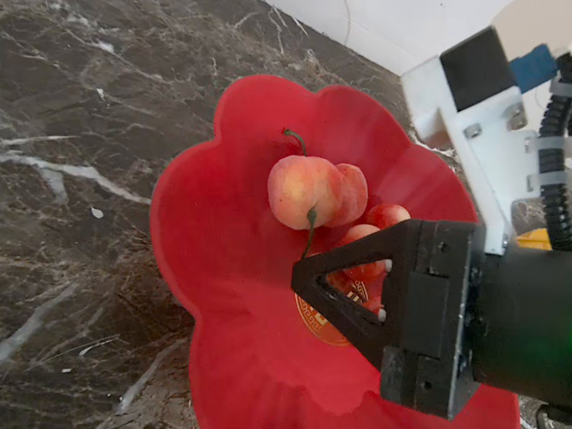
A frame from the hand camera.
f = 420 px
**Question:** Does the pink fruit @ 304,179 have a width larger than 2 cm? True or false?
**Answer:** True

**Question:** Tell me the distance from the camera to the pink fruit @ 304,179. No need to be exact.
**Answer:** Approximately 24 cm

